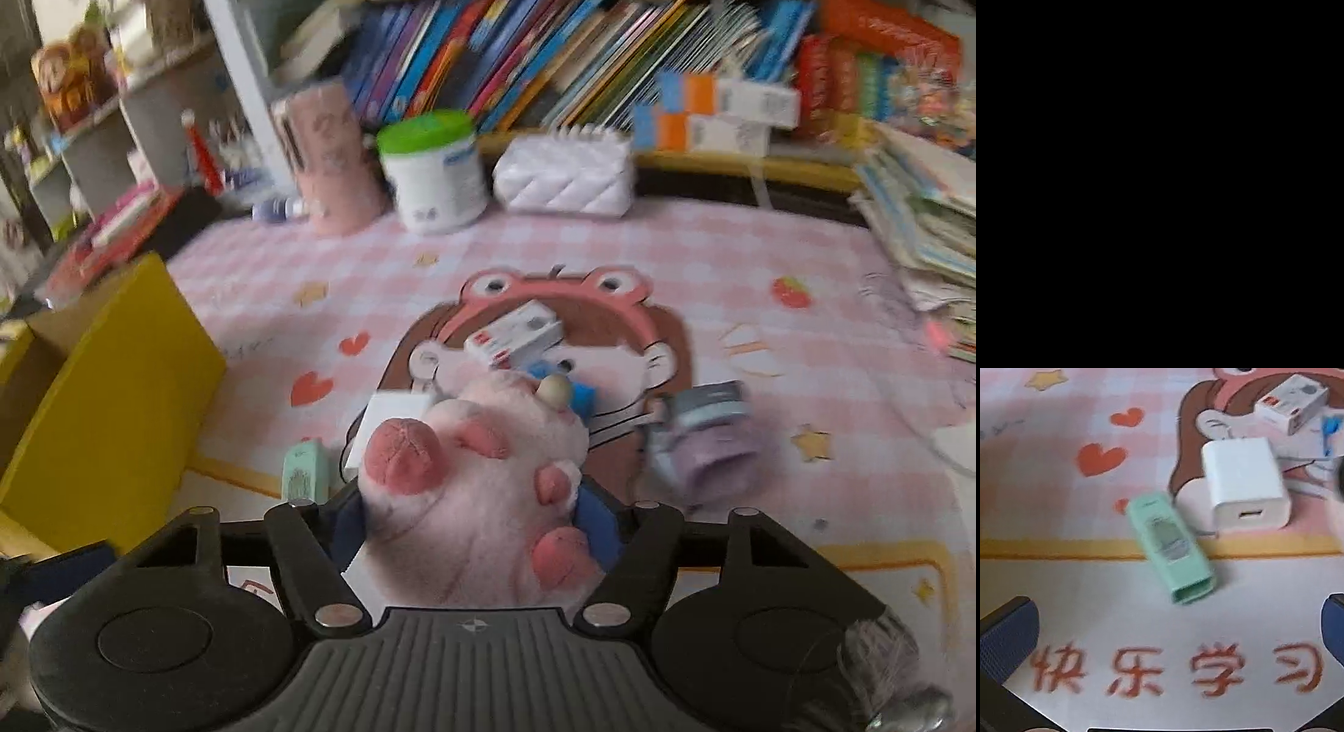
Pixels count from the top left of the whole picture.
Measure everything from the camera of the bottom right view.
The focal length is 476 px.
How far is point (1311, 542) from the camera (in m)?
0.264
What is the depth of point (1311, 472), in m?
0.305
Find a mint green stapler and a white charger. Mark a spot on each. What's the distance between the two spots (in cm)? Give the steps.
Mint green stapler: at (1173, 547), depth: about 24.1 cm
White charger: at (1247, 486), depth: about 26.3 cm
Difference in the image plane: about 5.1 cm
Depth difference = 26.3 - 24.1 = 2.2 cm
Straight-line distance = sqrt(difference in the image plane^2 + depth difference^2) = sqrt(5.1^2 + 2.2^2) = 5.6 cm
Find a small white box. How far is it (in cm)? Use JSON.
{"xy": [1292, 403], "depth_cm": 33.7}
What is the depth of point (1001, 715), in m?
0.065
